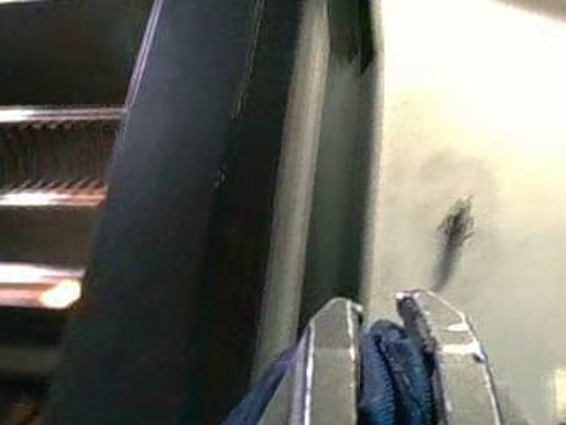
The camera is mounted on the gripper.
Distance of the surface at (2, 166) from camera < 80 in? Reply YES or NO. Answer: YES
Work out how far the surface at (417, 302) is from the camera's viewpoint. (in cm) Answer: About 9.7 cm from the camera.
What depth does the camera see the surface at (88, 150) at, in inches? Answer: Maybe 35.6 in.
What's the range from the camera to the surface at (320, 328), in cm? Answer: It's 8.9 cm away.
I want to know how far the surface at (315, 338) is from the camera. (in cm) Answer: It's about 8.7 cm away.
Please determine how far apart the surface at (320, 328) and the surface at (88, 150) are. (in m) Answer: 0.861 m
